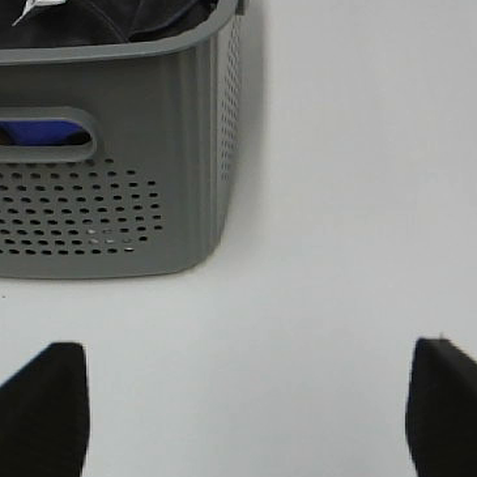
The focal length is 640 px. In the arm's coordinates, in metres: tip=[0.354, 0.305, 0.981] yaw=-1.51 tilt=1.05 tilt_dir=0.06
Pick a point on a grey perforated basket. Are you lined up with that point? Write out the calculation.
Grey perforated basket: pixel (68, 194)
Going straight down, the gripper lands: below the picture
Gap right in the picture ≈ -0.098 m
Gap up in the picture ≈ 0.191 m
Picture right, in the arm's axes = (cos(yaw), sin(yaw)) = (cos(-1.51), sin(-1.51)) = (0.061, -0.998)
Picture up, in the arm's axes = (-sin(yaw), cos(yaw)) = (0.998, 0.061)
Move = gap right · picture right + gap up · picture up = -0.098 · (0.061, -0.998) + 0.191 · (0.998, 0.061) = (0.185, 0.109) m
New position = tip + move = (0.354, 0.305) + (0.185, 0.109) = (0.539, 0.414) m
Length of the move = √(0.185² + 0.109²) = 0.215 m
Lined up (within 0.02 m)? 0.215 ≥ 0.02, so no
